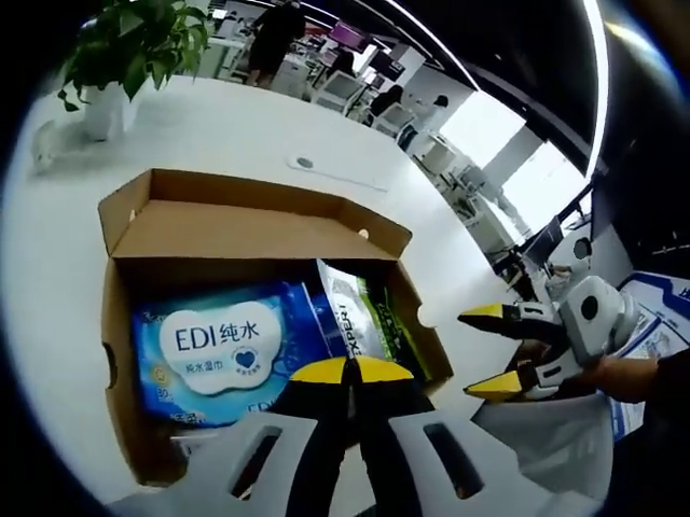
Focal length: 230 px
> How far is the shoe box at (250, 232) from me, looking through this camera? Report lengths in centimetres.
21.3
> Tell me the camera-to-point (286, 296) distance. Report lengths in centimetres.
19.5
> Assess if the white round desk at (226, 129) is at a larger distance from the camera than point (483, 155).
no
